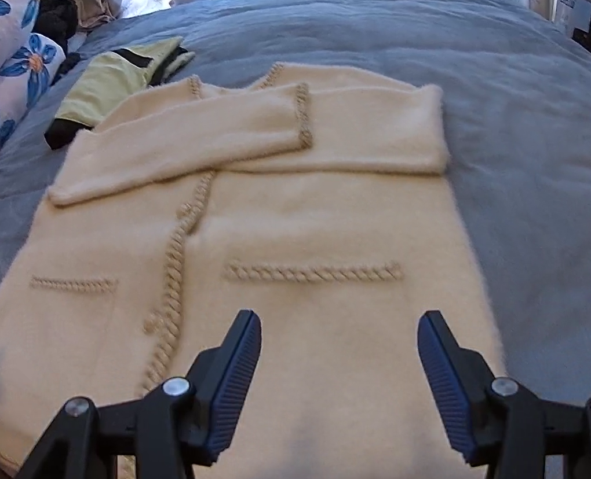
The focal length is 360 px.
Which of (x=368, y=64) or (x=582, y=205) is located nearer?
(x=582, y=205)

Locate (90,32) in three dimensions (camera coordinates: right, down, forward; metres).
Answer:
(-0.927, -0.869, 1.161)

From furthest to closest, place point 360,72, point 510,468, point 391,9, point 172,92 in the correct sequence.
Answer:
point 391,9 → point 172,92 → point 360,72 → point 510,468

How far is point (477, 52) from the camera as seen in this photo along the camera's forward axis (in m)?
0.538

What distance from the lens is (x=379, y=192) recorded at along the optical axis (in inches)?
13.34

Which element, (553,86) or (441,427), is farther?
(553,86)

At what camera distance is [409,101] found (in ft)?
1.421

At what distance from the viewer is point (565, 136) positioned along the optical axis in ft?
1.181

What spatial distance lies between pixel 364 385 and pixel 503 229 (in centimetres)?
19.7

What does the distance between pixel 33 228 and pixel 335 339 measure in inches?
17.45

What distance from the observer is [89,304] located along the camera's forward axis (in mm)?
301

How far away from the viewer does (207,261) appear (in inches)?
11.89

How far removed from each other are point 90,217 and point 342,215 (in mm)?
310

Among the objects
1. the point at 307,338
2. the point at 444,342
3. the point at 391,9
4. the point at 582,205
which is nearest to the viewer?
the point at 444,342

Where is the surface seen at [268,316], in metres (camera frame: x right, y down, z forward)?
(-0.021, 0.058, 0.263)

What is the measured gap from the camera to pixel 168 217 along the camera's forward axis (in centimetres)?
36.0

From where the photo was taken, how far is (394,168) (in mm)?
355

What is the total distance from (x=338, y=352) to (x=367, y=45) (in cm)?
58.4

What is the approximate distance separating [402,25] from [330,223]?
579 millimetres

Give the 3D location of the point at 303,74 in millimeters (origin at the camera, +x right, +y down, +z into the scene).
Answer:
(7, -255, 511)

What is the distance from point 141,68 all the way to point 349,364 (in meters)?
0.730

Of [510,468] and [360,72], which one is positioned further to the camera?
[360,72]

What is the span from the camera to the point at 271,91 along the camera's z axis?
470 millimetres
